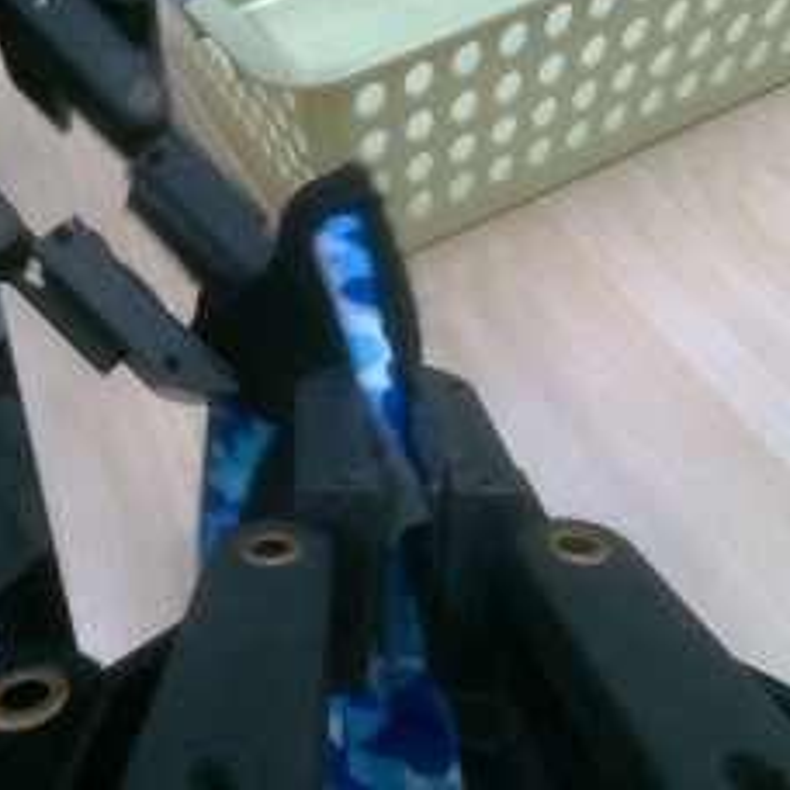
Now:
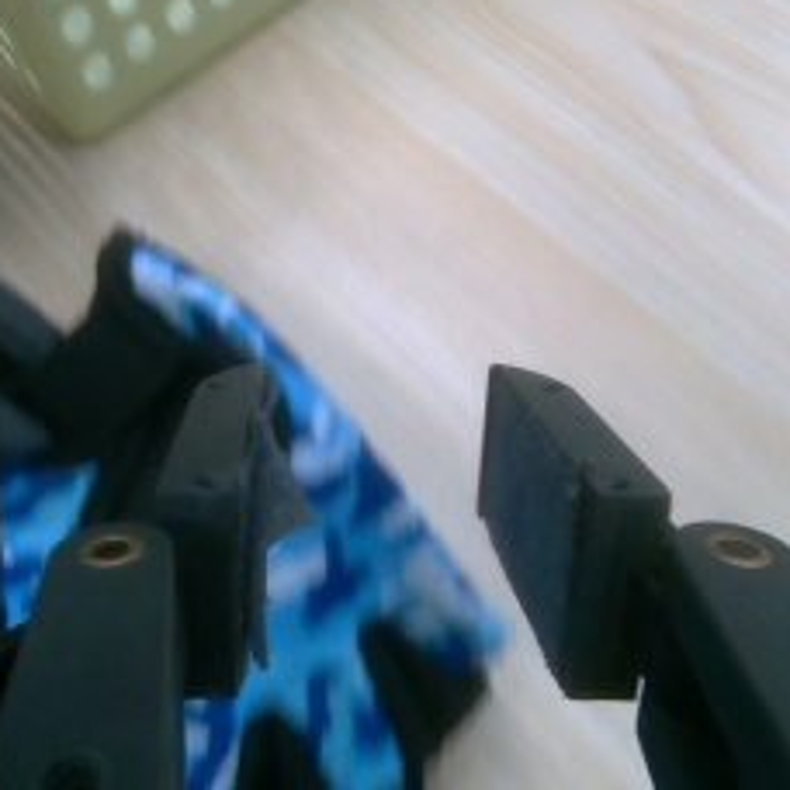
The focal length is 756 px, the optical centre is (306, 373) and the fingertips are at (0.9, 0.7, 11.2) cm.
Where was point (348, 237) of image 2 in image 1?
[578, 416]
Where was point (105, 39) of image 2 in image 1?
[395, 198]
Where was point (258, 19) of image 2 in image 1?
[525, 198]
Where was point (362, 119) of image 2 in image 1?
[608, 310]
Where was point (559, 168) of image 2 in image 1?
out of view
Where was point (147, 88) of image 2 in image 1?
[415, 242]
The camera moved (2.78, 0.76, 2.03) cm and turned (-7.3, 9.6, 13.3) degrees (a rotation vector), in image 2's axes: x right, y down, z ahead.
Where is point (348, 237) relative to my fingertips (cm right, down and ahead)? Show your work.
Same point in image 1: (578, 416)
Lens distortion: small
With the camera's turn undone = (578, 416) rotated by (7.3, -9.6, -13.3) degrees = (435, 273)
Parallax in x = 435 − 348 = 87 px
Pixels from centre = 435 − 306 = 129 px
Depth = (focal length × move right − pixels from centre × move ahead) / parallax = (756 × 2.78 − 129 × 2.03) / 87 = (2101.68 − 261.87) / 87 = 1839.81 / 87 = 21.1 cm
Right of the camera = (x − centre x) × depth / focal length = (348 − 306) × 21.1 / 756 = 1.2 cm
Down from the camera = (y − centre y) × depth / focal length = (237 − 373) × 21.1 / 756 = -3.8 cm
From the fingertips = (right, down, depth) − fingertips = (1.2, -3.8, 21.1) − (0.9, 0.7, 11.2) = (0.3, -4.5, 9.9) cm
Would the fingertips close on that exact spot? no
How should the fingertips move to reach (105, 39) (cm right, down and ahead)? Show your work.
Same point in image 1: (395, 198)
Lens distortion: small
With the camera's turn undone = (395, 198) rotated by (7.3, -9.6, -13.3) degrees = (214, 92)
Parallax in x = 214 − 105 = 109 px
Pixels from centre = 214 − 306 = -92 px
Depth = (focal length × move right − pixels from centre × move ahead) / parallax = (756 × 2.78 − (-92) × 2.03) / 109 = (2101.68 − (-186.76)) / 109 = 2288.44 / 109 = 21.0 cm
Right of the camera = (x − centre x) × depth / focal length = (105 − 306) × 21.0 / 756 = -5.6 cm
Down from the camera = (y − centre y) × depth / focal length = (39 − 373) × 21.0 / 756 = -9.3 cm
From the fingertips = (right, down, depth) − fingertips = (-5.6, -9.3, 21.0) − (0.9, 0.7, 11.2) = (-6.5, -10.0, 9.8) cm
Would the fingertips close on that exact spot? no
